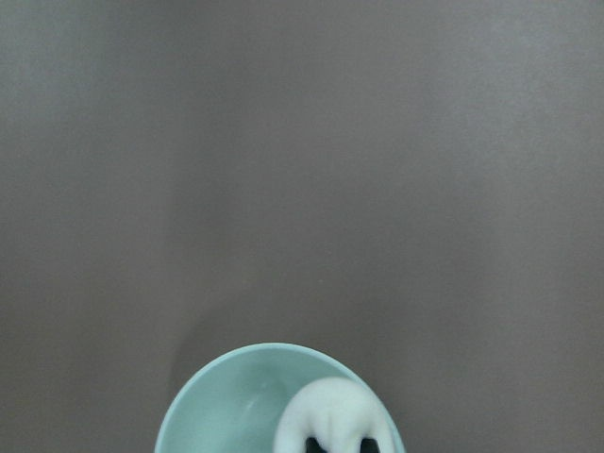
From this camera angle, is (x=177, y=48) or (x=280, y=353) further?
(x=177, y=48)

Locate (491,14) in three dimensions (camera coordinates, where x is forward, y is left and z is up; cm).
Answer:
(31.2, -13.5, 15.1)

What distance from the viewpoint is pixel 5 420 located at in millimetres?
319

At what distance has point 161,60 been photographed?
0.351 meters

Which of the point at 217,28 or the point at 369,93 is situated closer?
the point at 369,93

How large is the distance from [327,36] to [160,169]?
0.531ft

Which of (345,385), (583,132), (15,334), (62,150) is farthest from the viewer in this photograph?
(62,150)

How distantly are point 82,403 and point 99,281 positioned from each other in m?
0.087

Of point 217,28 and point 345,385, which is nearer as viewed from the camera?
point 345,385

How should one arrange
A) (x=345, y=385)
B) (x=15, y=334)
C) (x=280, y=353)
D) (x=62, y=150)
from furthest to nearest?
(x=62, y=150)
(x=15, y=334)
(x=280, y=353)
(x=345, y=385)

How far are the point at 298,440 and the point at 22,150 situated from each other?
33.0 cm

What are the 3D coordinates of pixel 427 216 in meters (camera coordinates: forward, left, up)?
(0.294, -0.084, 0.006)

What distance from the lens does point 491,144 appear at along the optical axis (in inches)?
11.64

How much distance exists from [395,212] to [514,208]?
7.6cm

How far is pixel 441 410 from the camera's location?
0.893 feet

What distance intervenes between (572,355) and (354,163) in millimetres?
183

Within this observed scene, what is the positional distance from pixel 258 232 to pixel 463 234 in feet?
0.461

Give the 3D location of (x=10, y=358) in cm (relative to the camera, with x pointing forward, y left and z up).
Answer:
(32.7, 22.0, -10.0)

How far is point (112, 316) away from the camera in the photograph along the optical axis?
0.319m

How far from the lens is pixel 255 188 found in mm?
318

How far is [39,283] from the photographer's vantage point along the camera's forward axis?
33.4cm

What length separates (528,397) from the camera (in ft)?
0.870

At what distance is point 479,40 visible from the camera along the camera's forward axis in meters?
0.309
